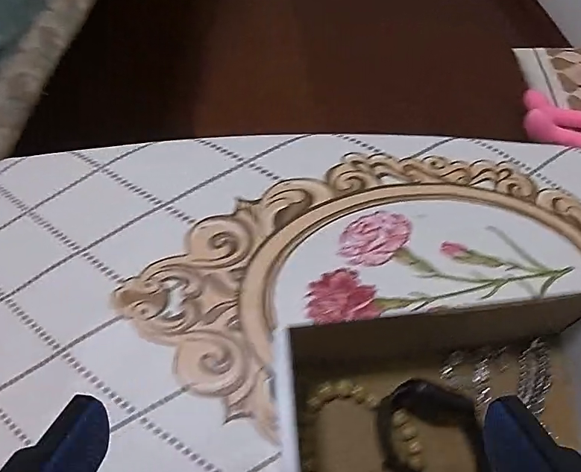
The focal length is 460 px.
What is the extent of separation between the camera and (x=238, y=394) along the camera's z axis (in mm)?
233

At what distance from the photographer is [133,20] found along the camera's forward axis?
117.2 centimetres

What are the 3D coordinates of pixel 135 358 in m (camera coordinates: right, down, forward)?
(-0.088, 0.068, 0.242)

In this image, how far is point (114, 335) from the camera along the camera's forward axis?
249 mm

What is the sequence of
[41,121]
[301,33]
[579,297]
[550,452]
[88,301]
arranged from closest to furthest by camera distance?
[550,452] < [579,297] < [88,301] < [41,121] < [301,33]

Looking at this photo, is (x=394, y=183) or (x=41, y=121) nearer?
(x=394, y=183)

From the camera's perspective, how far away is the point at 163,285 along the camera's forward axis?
265mm

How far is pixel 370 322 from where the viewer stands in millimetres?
186

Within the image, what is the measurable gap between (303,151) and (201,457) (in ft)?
0.682

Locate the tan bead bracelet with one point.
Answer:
[350, 467]

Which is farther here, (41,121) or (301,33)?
(301,33)

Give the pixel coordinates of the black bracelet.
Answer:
(432, 456)

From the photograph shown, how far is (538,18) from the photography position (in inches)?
45.17

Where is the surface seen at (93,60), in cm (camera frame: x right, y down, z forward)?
(-52.2, -47.6, 108.0)

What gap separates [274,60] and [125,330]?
0.943 m

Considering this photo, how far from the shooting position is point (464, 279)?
267 millimetres

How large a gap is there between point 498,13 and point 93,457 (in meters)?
1.548

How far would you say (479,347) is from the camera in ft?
0.769

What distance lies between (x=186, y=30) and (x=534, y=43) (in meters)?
1.014
